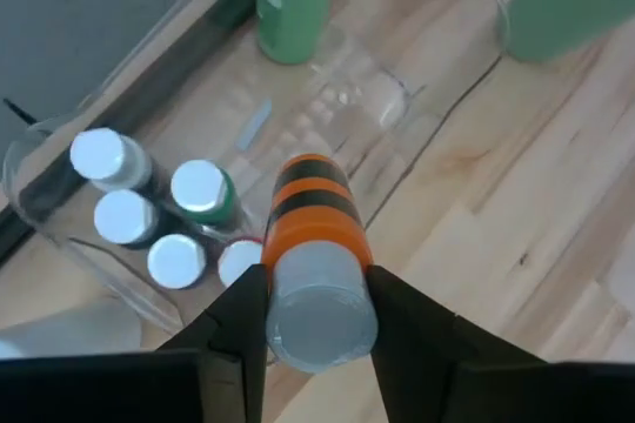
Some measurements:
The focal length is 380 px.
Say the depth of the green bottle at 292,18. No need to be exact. Roughly 239 mm.
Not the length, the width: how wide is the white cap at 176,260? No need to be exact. Roughly 28 mm.
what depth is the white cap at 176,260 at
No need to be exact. Roughly 185 mm.
